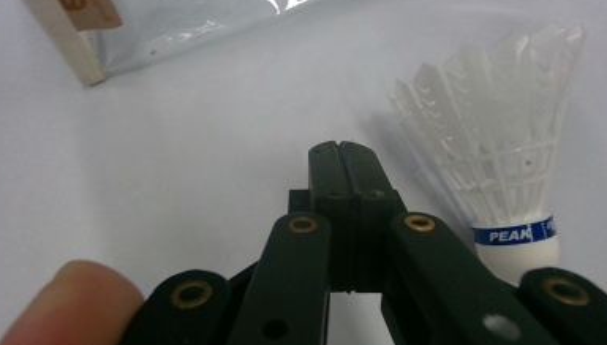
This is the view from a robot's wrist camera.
Say the depth of the shuttlecock at <492, 147>. (Unit: centimetres) Tell me briefly.
Answer: The z-distance from the camera to the shuttlecock at <492, 147> is 12.5 cm.
From this vantage point, how far off is pixel <444, 339>? (Unit: centimetres) Tell me briefly.
Answer: Pixel <444, 339> appears at a camera distance of 5.3 cm.
Pixel <558, 265> is further than pixel <490, 277> by how much? (Unit: centimetres) Tell me briefly.
Answer: The depth of pixel <558, 265> exceeds that of pixel <490, 277> by 7.0 cm.
between pixel <236, 67> and pixel <252, 310> which is further from camera
Tell me briefly.
Answer: Looking at pixel <236, 67> and pixel <252, 310>, the one further back is pixel <236, 67>.
Any idea how far the shuttlecock at <492, 147> is from pixel <372, 146>? (Unit: centimetres) Tell me briefly.
Answer: Going straight from the shuttlecock at <492, 147> to pixel <372, 146> covers 4.7 cm.
